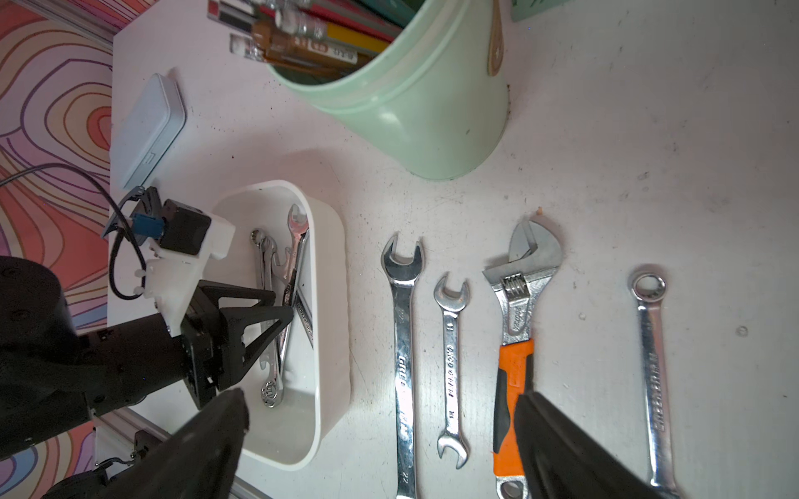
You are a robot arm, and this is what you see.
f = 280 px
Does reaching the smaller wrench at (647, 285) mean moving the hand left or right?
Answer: Right.
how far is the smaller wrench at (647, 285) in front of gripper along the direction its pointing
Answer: 9.7 centimeters.
